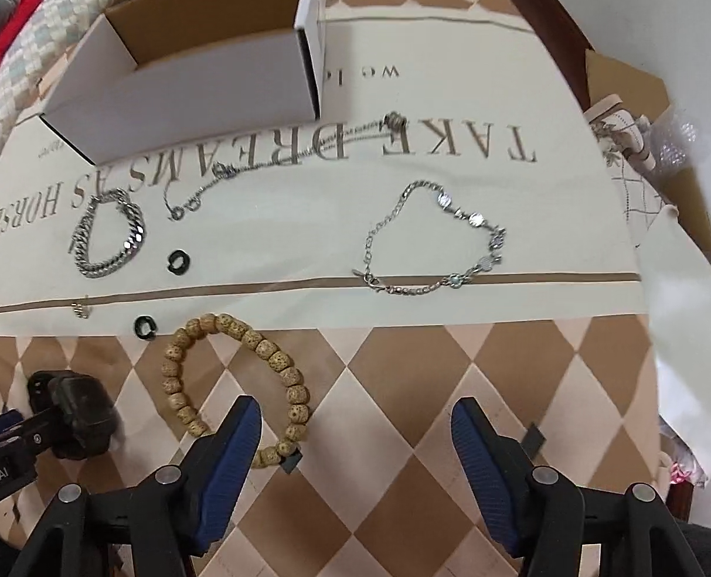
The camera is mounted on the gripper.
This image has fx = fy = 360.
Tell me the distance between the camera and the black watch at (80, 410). 141 millimeters.
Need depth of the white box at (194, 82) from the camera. 158 millimeters.
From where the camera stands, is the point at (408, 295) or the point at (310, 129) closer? The point at (408, 295).
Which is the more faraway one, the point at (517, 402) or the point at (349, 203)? The point at (349, 203).
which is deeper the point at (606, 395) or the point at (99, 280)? The point at (99, 280).
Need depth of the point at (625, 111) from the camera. 437 millimeters.
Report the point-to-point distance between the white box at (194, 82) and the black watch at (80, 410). 184 millimeters.
